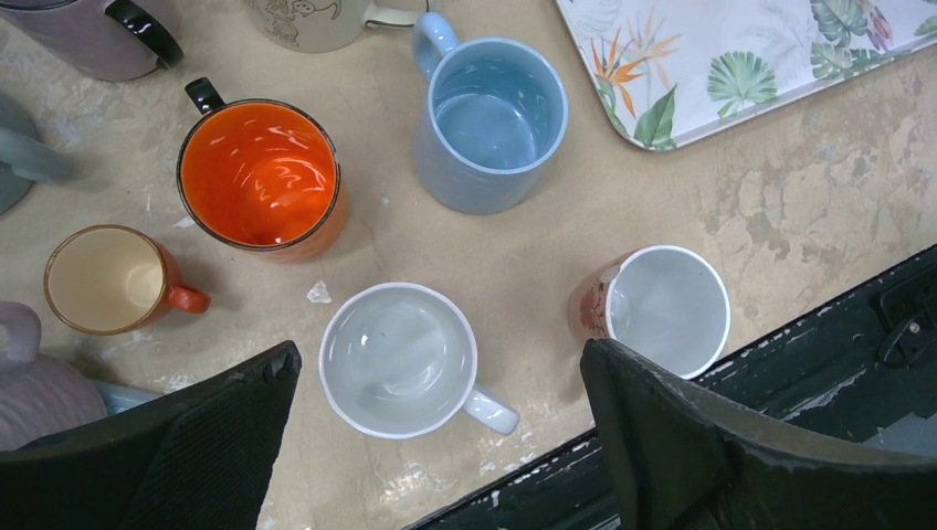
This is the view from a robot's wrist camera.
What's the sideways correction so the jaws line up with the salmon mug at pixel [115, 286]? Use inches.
Looks like 8.0 in left.
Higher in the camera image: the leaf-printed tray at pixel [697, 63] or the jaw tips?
The leaf-printed tray at pixel [697, 63] is higher in the camera image.
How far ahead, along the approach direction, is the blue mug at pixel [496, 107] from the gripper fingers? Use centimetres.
The blue mug at pixel [496, 107]: 26.7 cm.
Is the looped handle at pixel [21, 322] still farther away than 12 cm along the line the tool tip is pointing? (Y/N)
N.
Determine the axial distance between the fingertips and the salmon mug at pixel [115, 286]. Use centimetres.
Still 9.7 cm.
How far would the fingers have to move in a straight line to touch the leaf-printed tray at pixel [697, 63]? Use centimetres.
39.4 cm.
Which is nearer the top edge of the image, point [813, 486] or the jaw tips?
The jaw tips are closer to the top edge than point [813, 486].
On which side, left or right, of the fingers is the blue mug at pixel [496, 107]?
Right!
